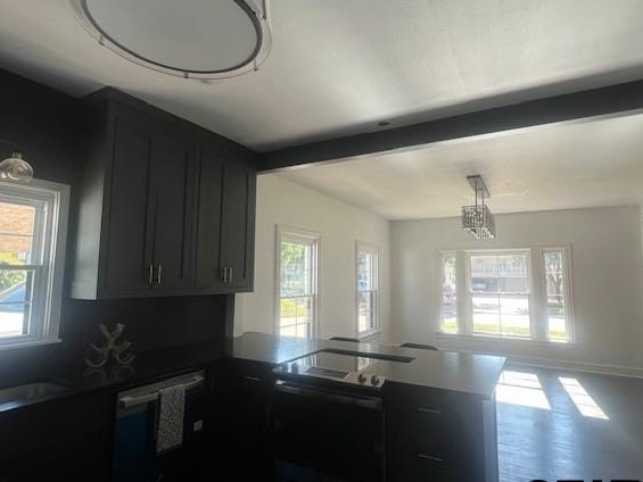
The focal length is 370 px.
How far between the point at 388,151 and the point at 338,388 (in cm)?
176

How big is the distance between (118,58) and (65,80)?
1.64ft

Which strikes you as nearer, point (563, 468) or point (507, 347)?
point (563, 468)

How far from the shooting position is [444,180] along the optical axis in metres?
4.24

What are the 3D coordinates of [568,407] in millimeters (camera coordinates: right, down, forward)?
(2815, 1898, 4135)

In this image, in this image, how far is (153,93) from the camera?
243cm

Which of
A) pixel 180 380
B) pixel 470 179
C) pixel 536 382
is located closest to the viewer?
pixel 180 380

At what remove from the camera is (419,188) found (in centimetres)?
466

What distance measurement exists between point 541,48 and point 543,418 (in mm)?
3650

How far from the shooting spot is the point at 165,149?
8.75 ft

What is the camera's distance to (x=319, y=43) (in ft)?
6.08

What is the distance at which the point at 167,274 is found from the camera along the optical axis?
2.65 m

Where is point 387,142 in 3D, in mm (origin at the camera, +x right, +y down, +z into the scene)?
(513, -761, 2866)

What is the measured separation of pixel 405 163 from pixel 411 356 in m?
1.89

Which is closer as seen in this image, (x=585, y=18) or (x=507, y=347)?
(x=585, y=18)

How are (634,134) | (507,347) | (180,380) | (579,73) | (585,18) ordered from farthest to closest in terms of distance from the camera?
(507,347) → (634,134) → (180,380) → (579,73) → (585,18)

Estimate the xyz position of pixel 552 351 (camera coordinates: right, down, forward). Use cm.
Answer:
(376, 181, 592)

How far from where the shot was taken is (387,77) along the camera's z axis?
2.14 meters

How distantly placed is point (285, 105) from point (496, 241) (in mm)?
5266

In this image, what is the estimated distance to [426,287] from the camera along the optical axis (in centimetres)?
706

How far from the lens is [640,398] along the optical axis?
14.5 ft

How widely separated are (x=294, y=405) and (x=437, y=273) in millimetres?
5310

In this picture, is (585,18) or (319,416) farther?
(319,416)
